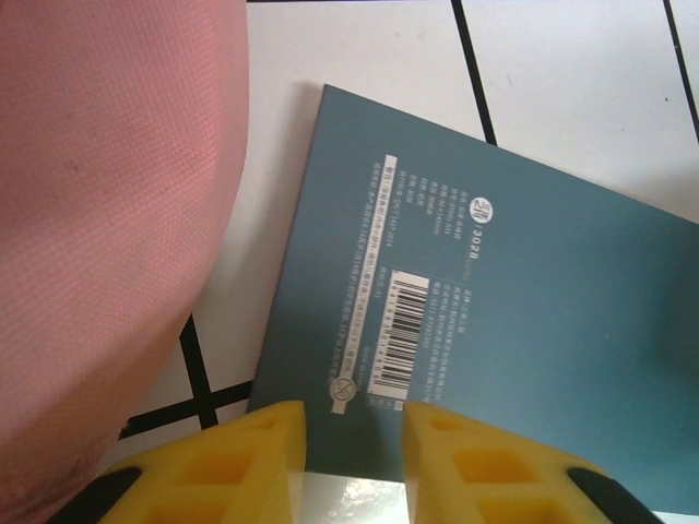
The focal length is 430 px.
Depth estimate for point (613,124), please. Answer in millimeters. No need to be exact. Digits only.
154
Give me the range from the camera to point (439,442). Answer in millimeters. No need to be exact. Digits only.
72
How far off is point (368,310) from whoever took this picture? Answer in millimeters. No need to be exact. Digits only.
106
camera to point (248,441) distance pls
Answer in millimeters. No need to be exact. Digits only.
73
